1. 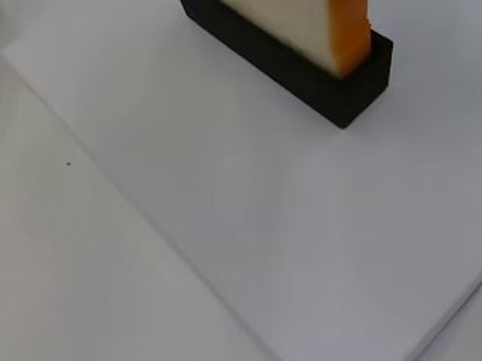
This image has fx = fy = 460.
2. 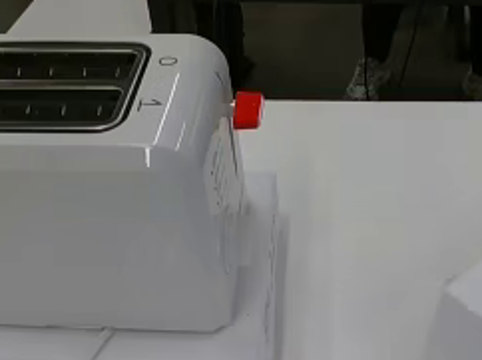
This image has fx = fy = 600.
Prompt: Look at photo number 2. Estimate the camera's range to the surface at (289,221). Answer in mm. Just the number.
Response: 618

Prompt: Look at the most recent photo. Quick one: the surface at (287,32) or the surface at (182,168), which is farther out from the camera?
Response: surface at (287,32)

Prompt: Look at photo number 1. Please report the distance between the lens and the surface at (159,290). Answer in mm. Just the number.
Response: 307

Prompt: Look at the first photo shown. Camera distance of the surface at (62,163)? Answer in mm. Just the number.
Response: 373

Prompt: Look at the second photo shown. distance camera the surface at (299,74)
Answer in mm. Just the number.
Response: 1984

